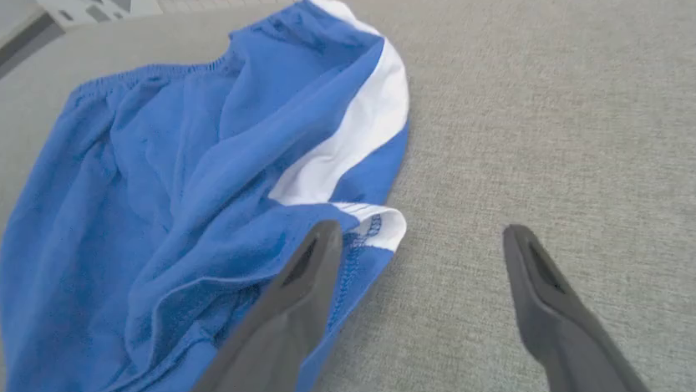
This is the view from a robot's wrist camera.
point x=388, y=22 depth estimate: 31.8 cm.
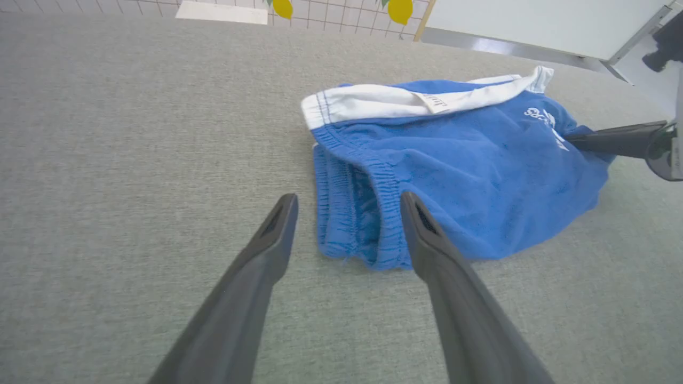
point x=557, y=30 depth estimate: 106.6 cm.
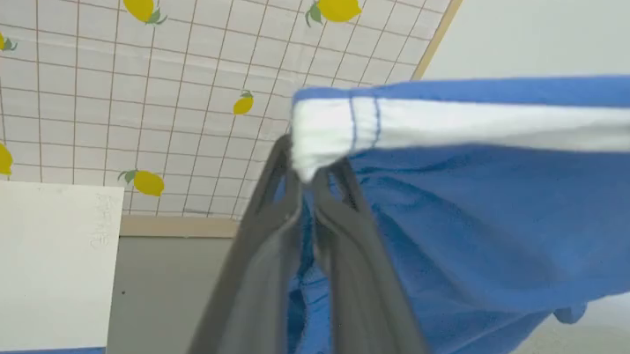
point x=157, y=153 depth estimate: 72.6 cm.
